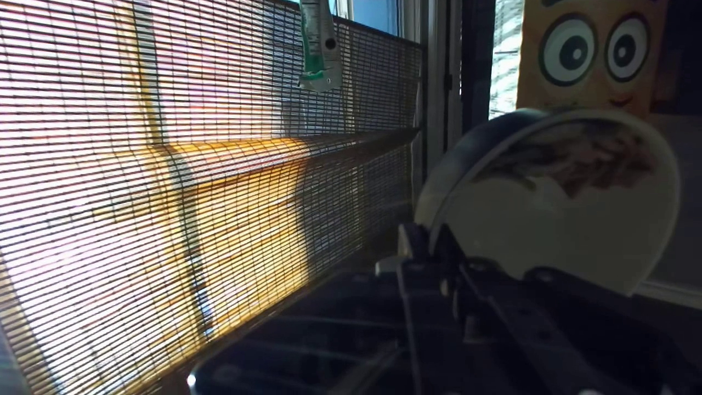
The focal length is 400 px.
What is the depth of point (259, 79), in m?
1.440
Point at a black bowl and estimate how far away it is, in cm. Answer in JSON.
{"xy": [548, 230], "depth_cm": 20.9}
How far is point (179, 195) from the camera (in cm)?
125.9
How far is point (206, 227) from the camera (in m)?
1.334
